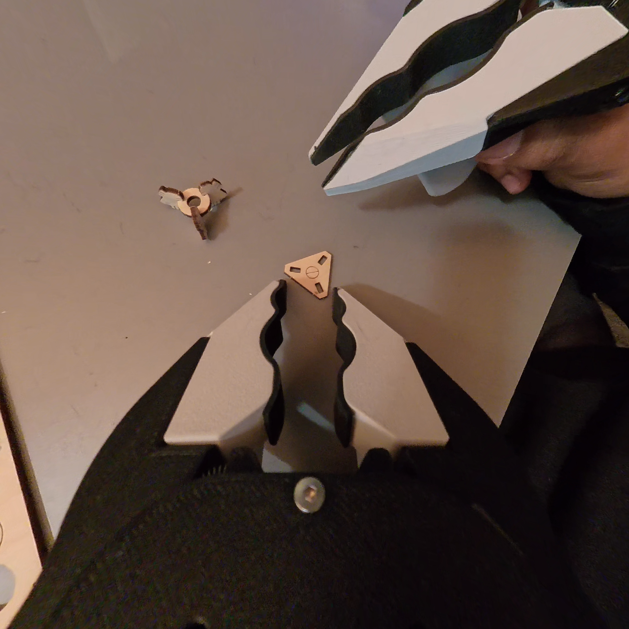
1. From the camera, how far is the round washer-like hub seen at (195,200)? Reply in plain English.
The camera sees the round washer-like hub seen at (195,200) at a depth of 14.9 cm.
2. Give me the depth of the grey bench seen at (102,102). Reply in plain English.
The camera is separated from the grey bench seen at (102,102) by 16.3 cm.
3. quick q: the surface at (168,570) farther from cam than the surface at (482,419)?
No
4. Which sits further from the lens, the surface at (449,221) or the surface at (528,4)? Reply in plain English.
In this photo, of the surface at (528,4) and the surface at (449,221), the more distant one is the surface at (449,221).
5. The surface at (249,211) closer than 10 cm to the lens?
No
